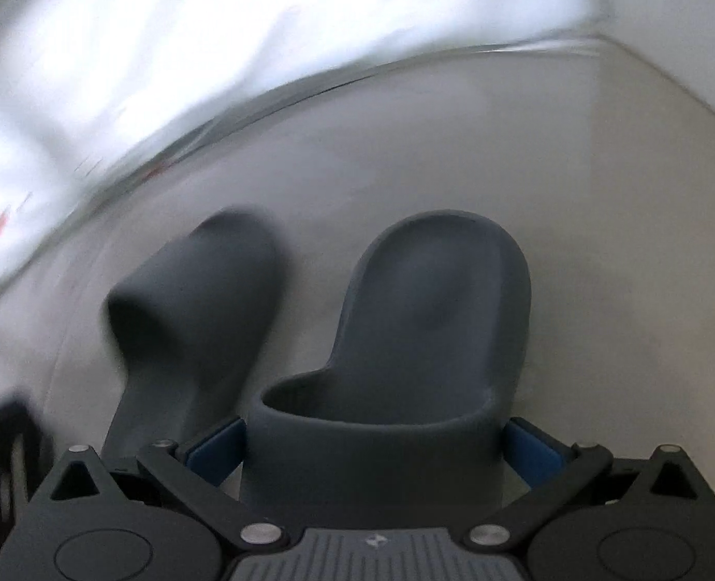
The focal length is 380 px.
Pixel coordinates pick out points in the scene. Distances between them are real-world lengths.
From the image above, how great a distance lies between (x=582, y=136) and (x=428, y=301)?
0.259 metres

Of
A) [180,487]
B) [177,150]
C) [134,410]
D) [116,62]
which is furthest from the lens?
[177,150]

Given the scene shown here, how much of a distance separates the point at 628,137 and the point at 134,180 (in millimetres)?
696

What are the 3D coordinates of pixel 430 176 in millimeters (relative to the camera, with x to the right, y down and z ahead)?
(60, -96, 312)

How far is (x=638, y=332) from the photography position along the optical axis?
0.177 m

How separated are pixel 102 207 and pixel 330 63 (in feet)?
1.554

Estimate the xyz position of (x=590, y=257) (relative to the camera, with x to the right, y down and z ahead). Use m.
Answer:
(0.148, -0.025, 0.217)

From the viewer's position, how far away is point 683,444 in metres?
0.133

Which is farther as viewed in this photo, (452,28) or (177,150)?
(177,150)

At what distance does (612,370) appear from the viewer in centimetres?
17.2

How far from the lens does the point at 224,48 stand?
0.435 metres

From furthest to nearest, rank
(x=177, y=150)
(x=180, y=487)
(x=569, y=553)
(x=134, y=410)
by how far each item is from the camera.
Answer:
(x=177, y=150), (x=134, y=410), (x=180, y=487), (x=569, y=553)

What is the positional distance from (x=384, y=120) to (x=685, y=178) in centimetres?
30.6

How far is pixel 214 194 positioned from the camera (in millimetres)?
428

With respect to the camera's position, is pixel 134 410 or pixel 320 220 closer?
pixel 134 410

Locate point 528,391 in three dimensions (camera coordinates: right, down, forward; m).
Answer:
(0.088, 0.051, 0.182)

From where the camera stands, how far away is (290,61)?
1.524 ft

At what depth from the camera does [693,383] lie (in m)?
0.147

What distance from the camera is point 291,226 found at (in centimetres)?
33.2

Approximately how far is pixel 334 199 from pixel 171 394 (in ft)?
0.685

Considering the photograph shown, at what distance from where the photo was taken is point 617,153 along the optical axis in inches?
10.38

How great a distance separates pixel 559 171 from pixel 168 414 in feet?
1.077

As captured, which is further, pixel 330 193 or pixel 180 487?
pixel 330 193
